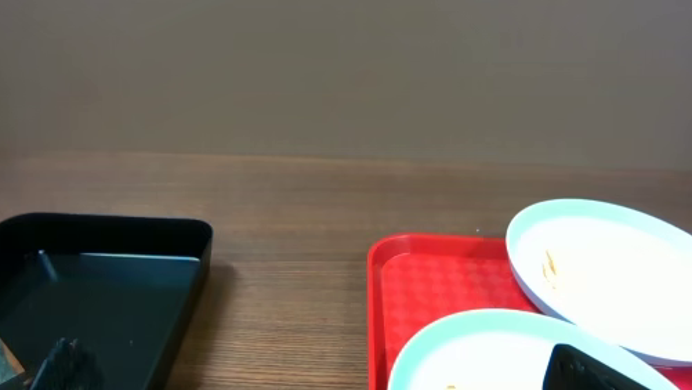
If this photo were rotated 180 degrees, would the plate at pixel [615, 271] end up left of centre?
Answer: yes
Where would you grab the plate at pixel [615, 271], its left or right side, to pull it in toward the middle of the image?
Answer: left
